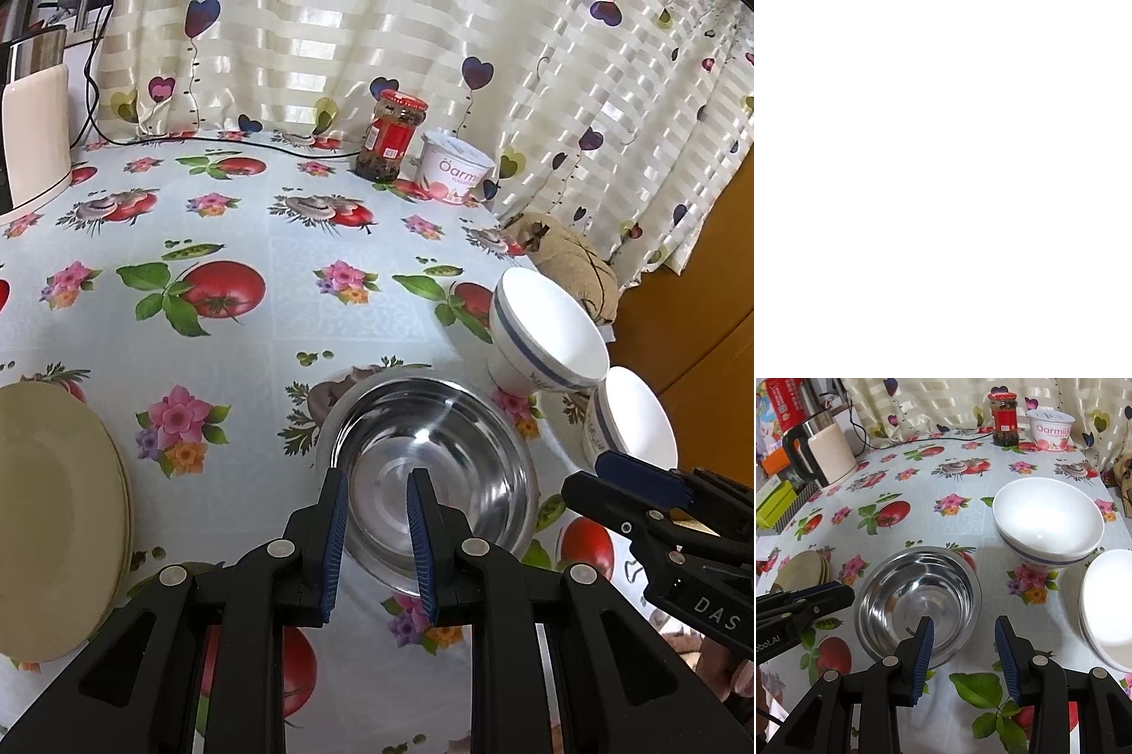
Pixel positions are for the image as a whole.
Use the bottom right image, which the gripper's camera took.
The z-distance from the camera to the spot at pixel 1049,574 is 0.205 meters.
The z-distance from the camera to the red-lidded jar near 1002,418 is 0.351 meters.
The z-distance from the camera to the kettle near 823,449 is 0.420 meters.
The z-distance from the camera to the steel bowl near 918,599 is 0.228 meters.
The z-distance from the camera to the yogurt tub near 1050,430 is 0.321 meters.
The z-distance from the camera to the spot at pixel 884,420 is 0.533 meters.
